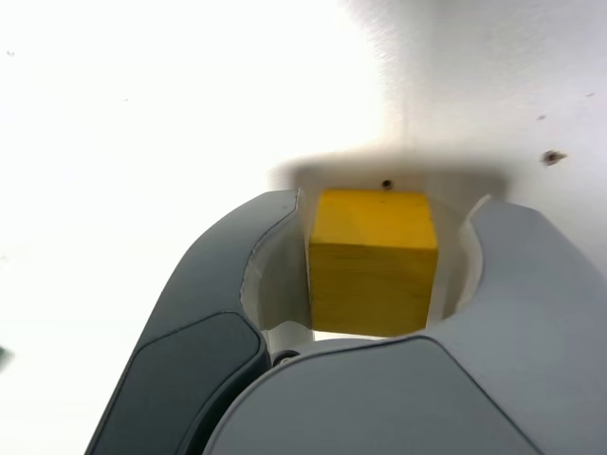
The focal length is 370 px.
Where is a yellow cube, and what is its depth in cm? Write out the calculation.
Position in the image: (374, 250)
Endpoints: (309, 259), (435, 266)
Size in pixels = √((435 − 309)² + (266 − 259)²) = 126 px
Real size ≈ 3.9 cm
Depth = focal length × real size ÷ size in pixels = 370 × 3.9 ÷ 126 = 11.5 cm
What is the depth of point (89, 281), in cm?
20.6
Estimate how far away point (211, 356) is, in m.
0.066
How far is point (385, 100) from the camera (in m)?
0.130
